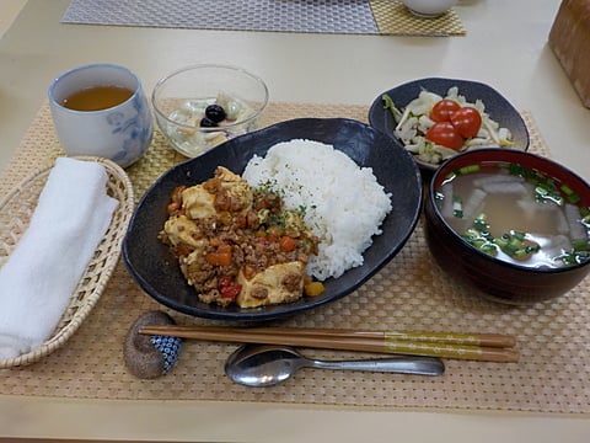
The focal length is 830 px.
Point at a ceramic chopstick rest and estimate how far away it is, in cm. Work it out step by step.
Pixel: (150, 347)
Edges: (145, 378), (156, 310)
Span in pixels = √((156 − 145)² + (378 − 310)²) = 69 px
Physical span ≈ 4.2 cm
Distance = focal length × physical span / span in pixels = 830 × 4.2 / 69 = 50.5 cm
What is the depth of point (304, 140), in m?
0.62
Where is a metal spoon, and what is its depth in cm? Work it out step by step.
Pixel: (291, 362)
Edges: (225, 364), (444, 367)
Span in pixels = √((444 − 225)² + (367 − 364)²) = 219 px
Physical span ≈ 13.4 cm
Distance = focal length × physical span / span in pixels = 830 × 13.4 / 219 = 50.8 cm
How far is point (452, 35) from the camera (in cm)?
87.5
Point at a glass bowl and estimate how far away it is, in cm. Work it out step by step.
Pixel: (198, 110)
Edges: (156, 119), (267, 90)
Span in pixels = √((267 − 156)² + (119 − 90)²) = 115 px
Physical span ≈ 9.5 cm
Distance = focal length × physical span / span in pixels = 830 × 9.5 / 115 = 68.6 cm
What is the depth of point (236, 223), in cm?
54.9
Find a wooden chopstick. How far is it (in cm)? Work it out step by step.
Pixel: (334, 341)
Edges: (143, 330), (515, 356)
Span in pixels = √((515 − 143)² + (356 − 330)²) = 373 px
Physical span ≈ 23.2 cm
Distance = focal length × physical span / span in pixels = 830 × 23.2 / 373 = 51.6 cm
